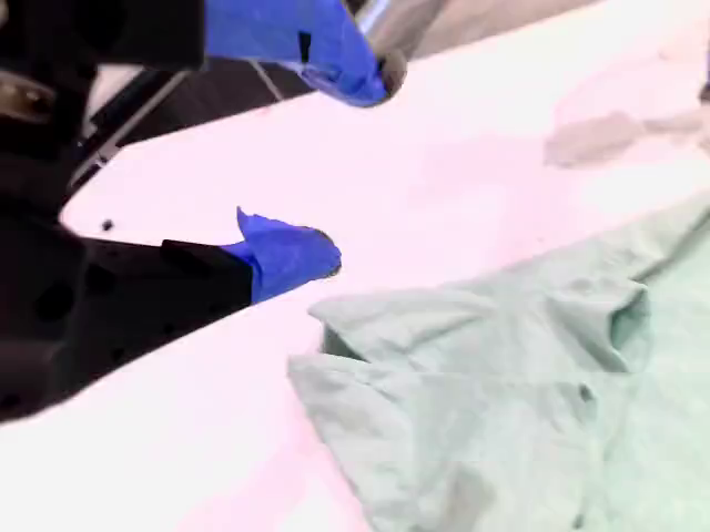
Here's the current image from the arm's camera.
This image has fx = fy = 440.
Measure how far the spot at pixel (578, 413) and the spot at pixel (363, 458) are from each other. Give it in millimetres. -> 84
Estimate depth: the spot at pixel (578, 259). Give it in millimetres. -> 183
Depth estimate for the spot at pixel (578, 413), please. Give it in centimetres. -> 14.9
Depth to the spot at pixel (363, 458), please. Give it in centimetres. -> 17.9
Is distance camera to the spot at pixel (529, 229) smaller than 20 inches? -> Yes.
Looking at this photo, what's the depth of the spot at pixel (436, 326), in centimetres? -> 19.7
